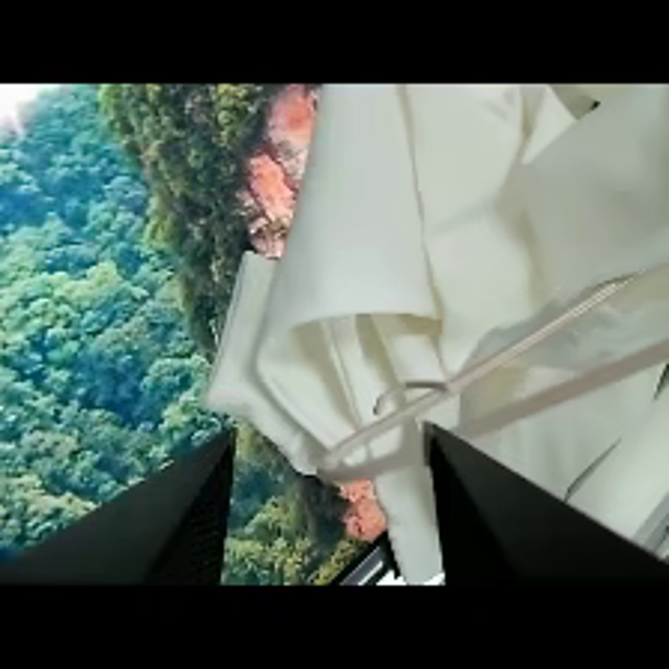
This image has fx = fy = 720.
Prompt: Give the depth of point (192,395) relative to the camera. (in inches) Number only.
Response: 15.3

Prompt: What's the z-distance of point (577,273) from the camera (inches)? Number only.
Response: 17.3

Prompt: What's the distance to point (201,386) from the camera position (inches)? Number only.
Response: 15.4

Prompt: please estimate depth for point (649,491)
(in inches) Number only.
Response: 20.5

